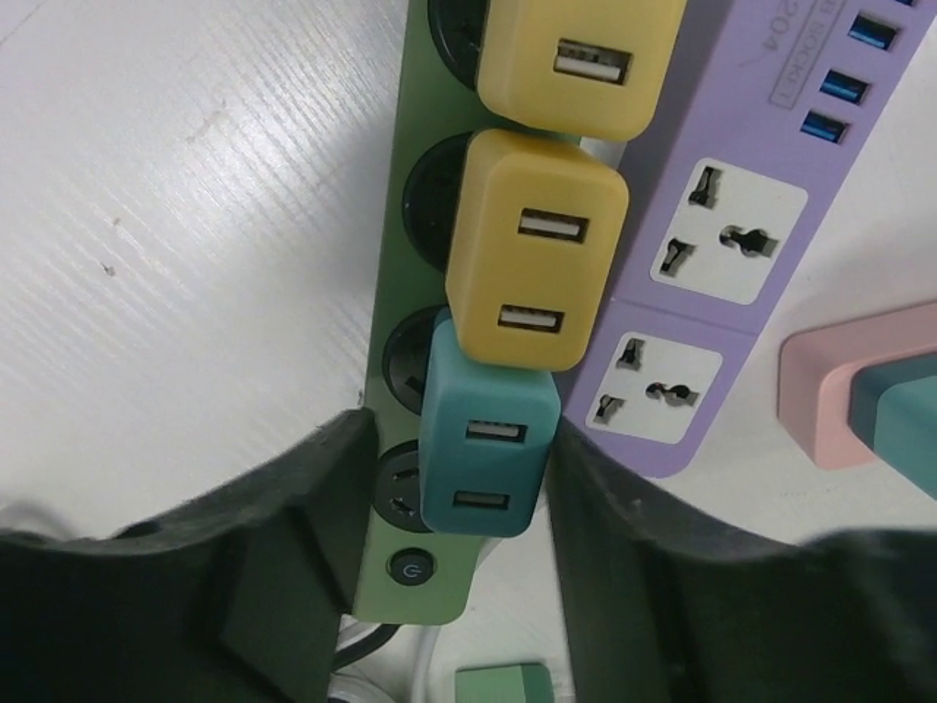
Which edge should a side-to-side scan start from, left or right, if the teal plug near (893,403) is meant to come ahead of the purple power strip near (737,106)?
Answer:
right
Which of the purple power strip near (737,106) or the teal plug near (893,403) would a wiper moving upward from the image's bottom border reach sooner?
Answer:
the teal plug
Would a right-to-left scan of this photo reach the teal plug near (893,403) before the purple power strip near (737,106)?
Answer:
yes
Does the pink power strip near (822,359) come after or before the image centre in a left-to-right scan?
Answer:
after
